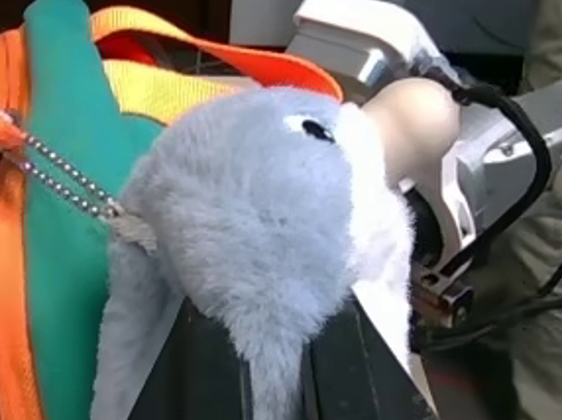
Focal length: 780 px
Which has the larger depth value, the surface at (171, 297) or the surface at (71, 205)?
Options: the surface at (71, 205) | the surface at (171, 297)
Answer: the surface at (71, 205)
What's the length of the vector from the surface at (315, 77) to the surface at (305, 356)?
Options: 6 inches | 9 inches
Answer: 6 inches
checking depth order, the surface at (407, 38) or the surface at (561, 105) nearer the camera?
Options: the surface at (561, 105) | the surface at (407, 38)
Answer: the surface at (407, 38)
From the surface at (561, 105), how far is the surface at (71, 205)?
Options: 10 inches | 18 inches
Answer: 10 inches
